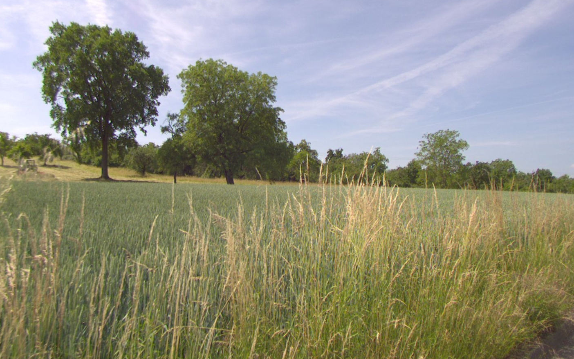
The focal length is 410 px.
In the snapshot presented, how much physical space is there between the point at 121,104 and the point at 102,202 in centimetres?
4422

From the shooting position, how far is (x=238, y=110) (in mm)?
47871

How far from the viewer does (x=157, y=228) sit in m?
4.99

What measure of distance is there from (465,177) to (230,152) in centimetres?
4695

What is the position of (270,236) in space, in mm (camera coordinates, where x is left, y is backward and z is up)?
(212, -4998, -680)

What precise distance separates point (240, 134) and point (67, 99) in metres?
23.4

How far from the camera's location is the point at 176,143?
4625cm

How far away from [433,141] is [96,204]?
79.3 metres

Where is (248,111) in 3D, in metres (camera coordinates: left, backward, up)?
(4.58, -47.53, 7.63)

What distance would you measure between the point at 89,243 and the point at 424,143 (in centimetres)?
8218

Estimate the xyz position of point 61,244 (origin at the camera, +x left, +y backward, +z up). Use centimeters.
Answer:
(217, -368, -60)

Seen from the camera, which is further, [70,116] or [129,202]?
[70,116]

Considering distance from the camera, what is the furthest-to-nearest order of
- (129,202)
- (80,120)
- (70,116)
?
(80,120) > (70,116) > (129,202)

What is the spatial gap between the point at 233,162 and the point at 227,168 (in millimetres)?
1281

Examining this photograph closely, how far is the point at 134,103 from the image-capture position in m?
49.5

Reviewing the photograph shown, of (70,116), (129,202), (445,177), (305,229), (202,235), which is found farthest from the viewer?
(445,177)

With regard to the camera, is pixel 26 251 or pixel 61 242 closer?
pixel 26 251

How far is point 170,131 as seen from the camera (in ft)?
163

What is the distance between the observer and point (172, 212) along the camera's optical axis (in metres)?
7.54

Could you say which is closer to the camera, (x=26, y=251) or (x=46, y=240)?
(x=26, y=251)

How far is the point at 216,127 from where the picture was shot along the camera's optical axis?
47.2m

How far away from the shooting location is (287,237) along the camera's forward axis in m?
4.77

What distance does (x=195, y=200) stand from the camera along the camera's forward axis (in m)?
9.83
